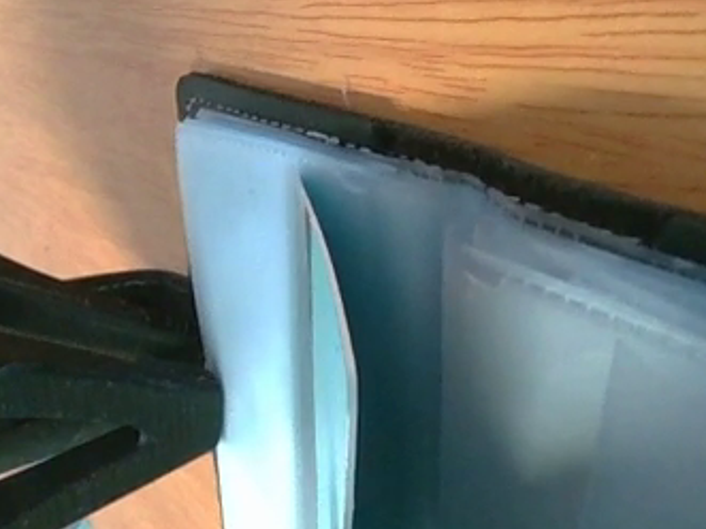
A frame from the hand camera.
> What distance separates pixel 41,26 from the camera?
about 21.6cm
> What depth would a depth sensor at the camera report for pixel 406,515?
about 11.1cm
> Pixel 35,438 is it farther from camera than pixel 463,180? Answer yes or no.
yes
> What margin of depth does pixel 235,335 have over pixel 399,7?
about 4.3cm
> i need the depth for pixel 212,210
about 13.6cm
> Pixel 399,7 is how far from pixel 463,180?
about 2.3cm
